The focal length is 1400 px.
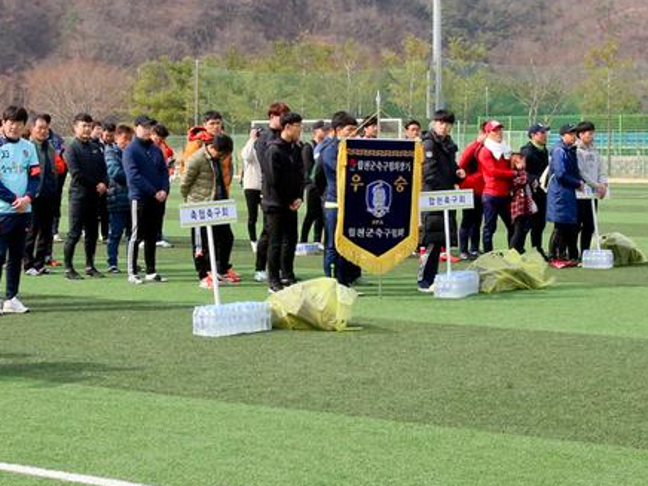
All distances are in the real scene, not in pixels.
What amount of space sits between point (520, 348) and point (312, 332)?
69.8 inches

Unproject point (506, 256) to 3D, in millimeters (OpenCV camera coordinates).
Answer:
(1903, 139, 14939)

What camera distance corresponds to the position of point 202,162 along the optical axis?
15127 mm

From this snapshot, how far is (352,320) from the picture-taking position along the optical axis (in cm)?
1233

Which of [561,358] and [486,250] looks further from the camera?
[486,250]

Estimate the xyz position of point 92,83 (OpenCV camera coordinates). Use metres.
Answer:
(-12.63, -8.69, 75.81)

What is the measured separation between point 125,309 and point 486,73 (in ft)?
157

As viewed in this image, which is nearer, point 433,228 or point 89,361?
point 89,361

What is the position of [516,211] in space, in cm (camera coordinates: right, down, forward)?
(236, -39, 1756)

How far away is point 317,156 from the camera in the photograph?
16.4 m

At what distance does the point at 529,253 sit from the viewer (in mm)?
17169

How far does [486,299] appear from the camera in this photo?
14162 millimetres

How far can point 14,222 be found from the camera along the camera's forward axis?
1276 cm

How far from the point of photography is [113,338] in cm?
1123

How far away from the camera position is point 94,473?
6621mm

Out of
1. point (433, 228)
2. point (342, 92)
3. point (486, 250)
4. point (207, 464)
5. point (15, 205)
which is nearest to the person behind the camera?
point (207, 464)

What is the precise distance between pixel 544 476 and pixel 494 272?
807 centimetres

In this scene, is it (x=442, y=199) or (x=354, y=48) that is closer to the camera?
(x=442, y=199)

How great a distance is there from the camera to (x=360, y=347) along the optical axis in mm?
10747

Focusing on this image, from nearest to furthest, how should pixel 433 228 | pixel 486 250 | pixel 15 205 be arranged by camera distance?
1. pixel 15 205
2. pixel 433 228
3. pixel 486 250

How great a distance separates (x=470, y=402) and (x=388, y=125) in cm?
3267

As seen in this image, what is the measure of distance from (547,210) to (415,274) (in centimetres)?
185

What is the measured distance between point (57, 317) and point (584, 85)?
1980 inches
